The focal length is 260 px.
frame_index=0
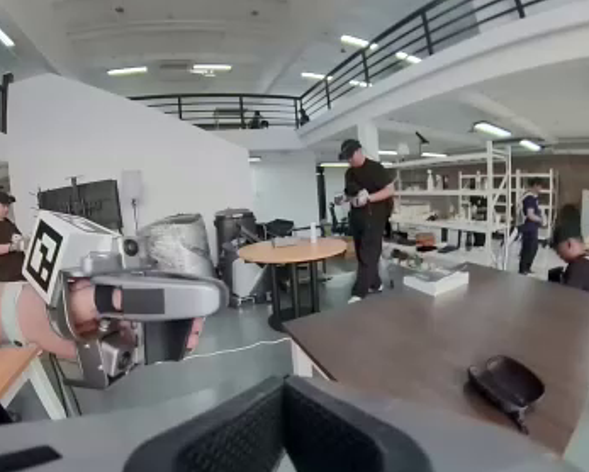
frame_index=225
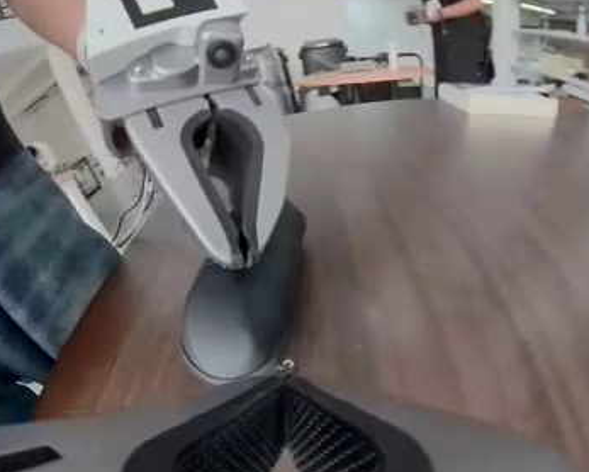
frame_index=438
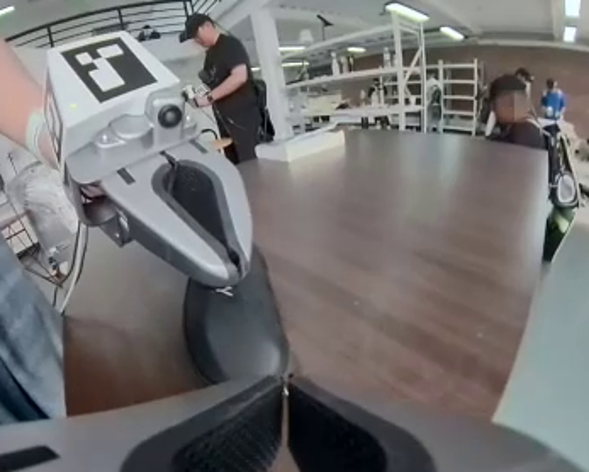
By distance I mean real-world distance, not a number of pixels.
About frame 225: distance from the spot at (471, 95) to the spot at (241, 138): 0.71 m
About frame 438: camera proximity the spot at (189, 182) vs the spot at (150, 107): the spot at (150, 107)
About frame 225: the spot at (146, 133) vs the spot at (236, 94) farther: the spot at (236, 94)
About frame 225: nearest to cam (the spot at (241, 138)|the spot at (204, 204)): the spot at (204, 204)
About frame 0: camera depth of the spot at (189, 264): 2.80 m
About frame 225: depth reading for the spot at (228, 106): 0.17 m
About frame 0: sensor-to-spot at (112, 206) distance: 3.41 m
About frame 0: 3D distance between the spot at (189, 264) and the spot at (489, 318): 2.79 m
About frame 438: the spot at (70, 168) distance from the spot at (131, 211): 0.06 m
